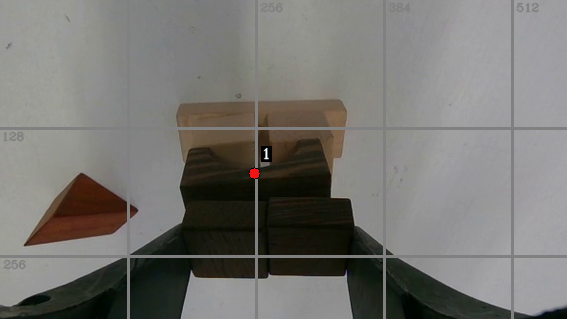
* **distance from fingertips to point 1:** 2 cm
